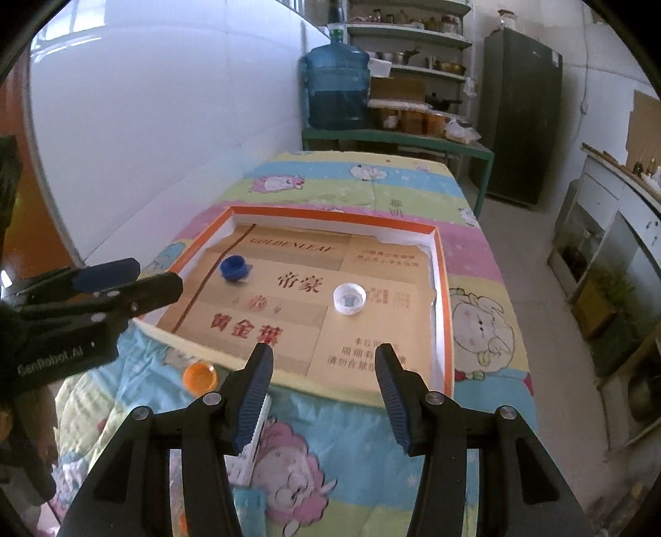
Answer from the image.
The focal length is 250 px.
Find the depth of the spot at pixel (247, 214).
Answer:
36.1 cm
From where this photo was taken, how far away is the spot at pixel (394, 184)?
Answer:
48.3 cm
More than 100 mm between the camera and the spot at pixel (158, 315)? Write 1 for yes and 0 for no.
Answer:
1
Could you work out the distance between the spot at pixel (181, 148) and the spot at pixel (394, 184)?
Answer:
41.6 cm
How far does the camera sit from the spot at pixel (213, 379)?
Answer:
18.8 cm
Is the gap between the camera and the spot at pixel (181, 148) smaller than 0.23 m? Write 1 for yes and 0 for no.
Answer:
0
